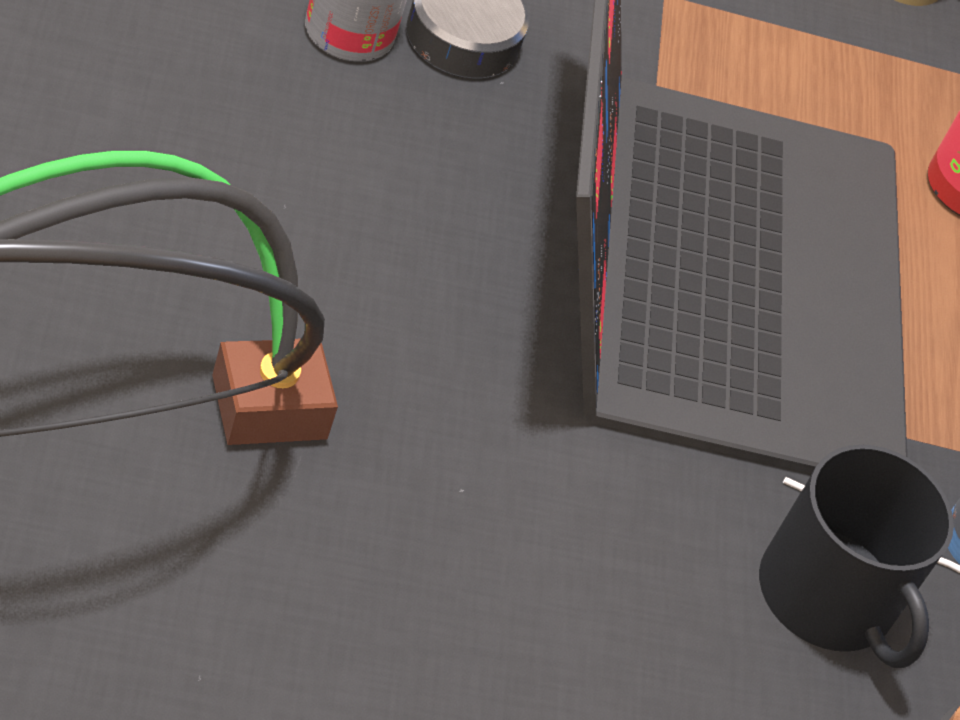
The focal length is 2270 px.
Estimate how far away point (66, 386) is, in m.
1.375
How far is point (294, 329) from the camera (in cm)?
136.2
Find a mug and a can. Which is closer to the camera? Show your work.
Mug: pixel (877, 527), depth: about 142.6 cm
Can: pixel (468, 34), depth: about 160.9 cm
Comparison: 142.6 < 160.9
Closer: mug
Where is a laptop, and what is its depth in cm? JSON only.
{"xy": [734, 273], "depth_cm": 155.5}
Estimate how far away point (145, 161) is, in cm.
126.3
